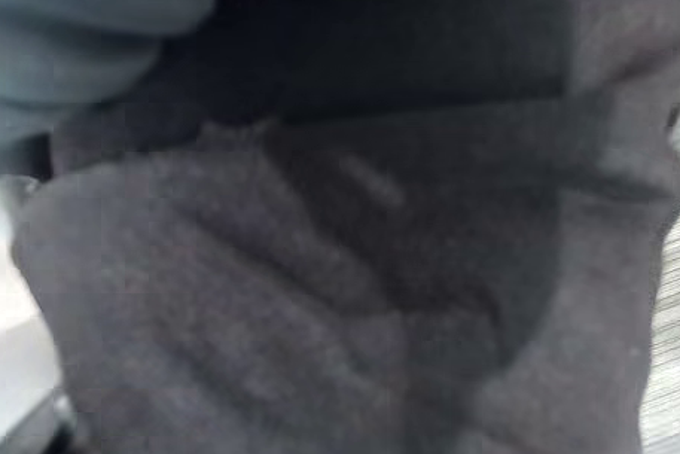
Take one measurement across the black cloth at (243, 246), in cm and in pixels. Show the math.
True size: about 12.2 cm
Edge pixels: (15, 246), (661, 246)
Size in the image = 661 - 15 = 646 px
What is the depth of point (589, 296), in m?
0.080
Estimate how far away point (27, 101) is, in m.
0.072
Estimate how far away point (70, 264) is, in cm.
7.8
